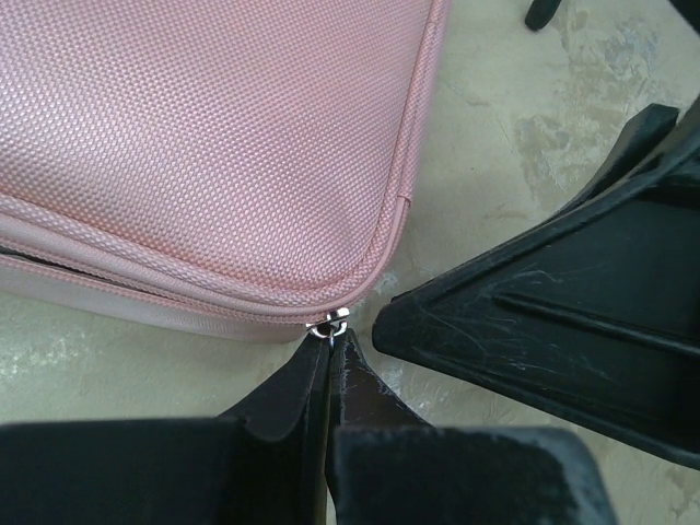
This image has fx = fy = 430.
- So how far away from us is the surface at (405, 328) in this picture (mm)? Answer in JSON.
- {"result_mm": 118}
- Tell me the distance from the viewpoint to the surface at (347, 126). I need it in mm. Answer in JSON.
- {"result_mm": 133}
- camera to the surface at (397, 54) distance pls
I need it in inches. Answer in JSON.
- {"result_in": 5.9}
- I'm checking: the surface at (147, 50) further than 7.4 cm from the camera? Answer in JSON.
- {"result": true}
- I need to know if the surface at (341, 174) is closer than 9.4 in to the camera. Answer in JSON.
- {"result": true}
